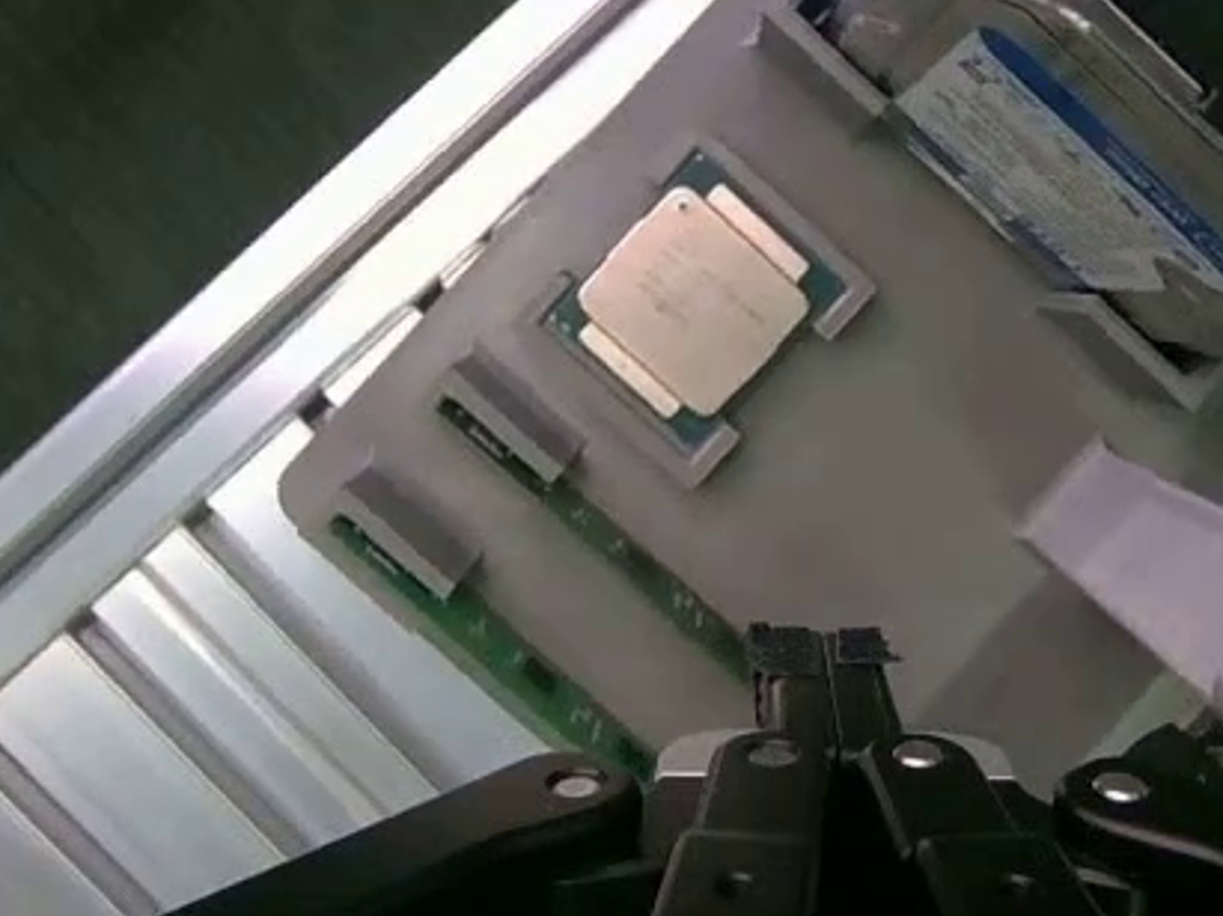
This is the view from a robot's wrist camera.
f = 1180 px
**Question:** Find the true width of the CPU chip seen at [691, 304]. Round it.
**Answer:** Approximately 4 centimeters

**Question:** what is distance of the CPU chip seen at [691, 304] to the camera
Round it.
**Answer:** Approximately 27 centimeters

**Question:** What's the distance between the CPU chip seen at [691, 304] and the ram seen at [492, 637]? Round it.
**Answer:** Approximately 9 centimeters

